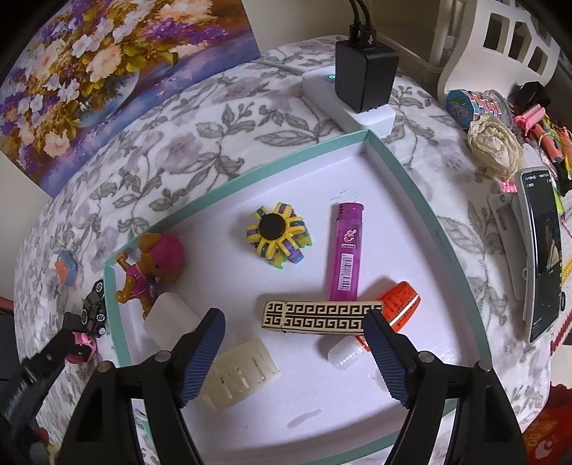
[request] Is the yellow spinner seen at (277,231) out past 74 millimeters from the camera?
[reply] Yes
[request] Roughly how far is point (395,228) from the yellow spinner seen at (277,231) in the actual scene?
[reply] Around 98 millimeters.
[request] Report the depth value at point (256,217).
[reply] Roughly 146 millimeters from the viewpoint.
